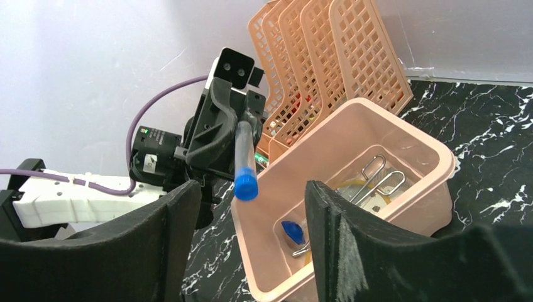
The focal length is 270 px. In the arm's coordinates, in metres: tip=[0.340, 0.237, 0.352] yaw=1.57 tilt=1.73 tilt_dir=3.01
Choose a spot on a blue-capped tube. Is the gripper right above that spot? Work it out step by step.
Blue-capped tube: at (247, 191)
Where the gripper would land: (251, 185)
Offset right in the image: about 0.000 m
Offset up in the image: about -0.008 m
Image right, in the arm's axes = (cos(yaw), sin(yaw)) = (cos(1.57), sin(1.57)) = (0.001, 1.000)
Image up, in the arm's axes = (-sin(yaw), cos(yaw)) = (-1.000, 0.001)
Move = offset right * image right + offset up * image up = 0.000 * (0.001, 1.000) + (-0.008) * (-1.000, 0.001) = (0.008, 0.000) m
Goal = tip + move = (0.340, 0.237) + (0.008, 0.000) = (0.348, 0.237) m
Distance to move = sqrt(0.008^2 + 0.000^2) = 0.008 m
Lined up (within 0.02 m)? 0.008 < 0.02, so yes
